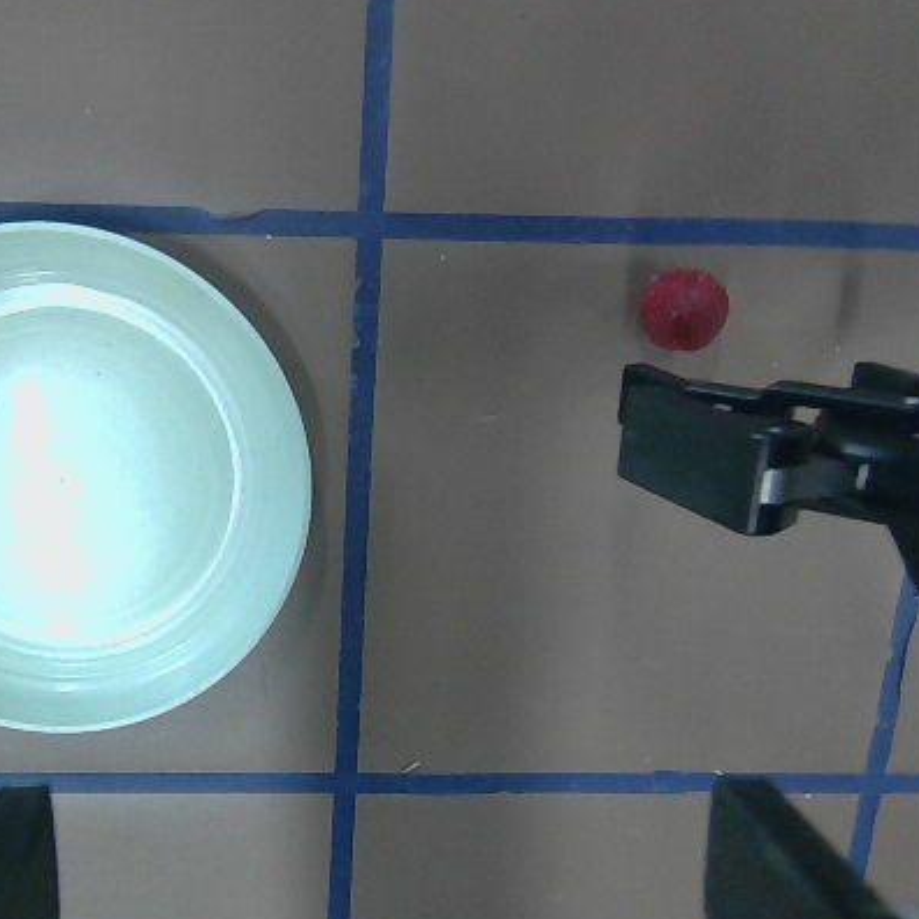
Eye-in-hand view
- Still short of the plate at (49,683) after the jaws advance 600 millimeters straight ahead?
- no
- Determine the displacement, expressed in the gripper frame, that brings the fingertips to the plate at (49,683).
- The TCP reaches the plate at (49,683) after a tool-frame translation of 120 millimeters left, 76 millimeters down and 269 millimeters forward.
